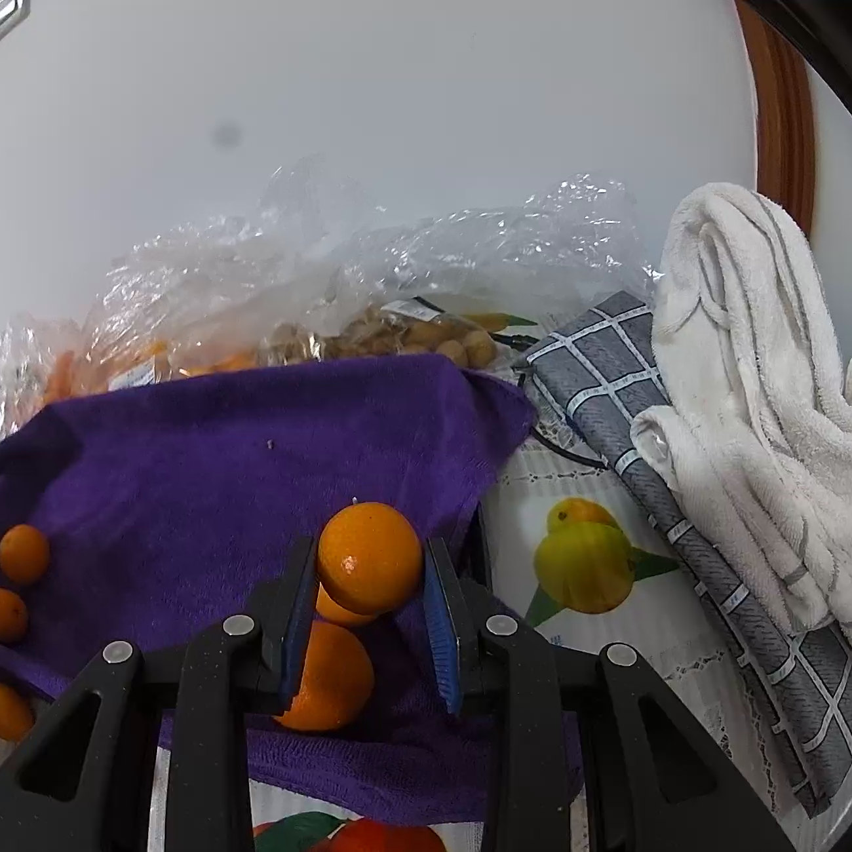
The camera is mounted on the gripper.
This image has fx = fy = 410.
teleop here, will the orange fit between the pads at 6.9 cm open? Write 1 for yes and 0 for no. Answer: 1
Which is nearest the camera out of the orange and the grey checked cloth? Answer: orange
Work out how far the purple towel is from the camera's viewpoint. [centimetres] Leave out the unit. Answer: 22.9
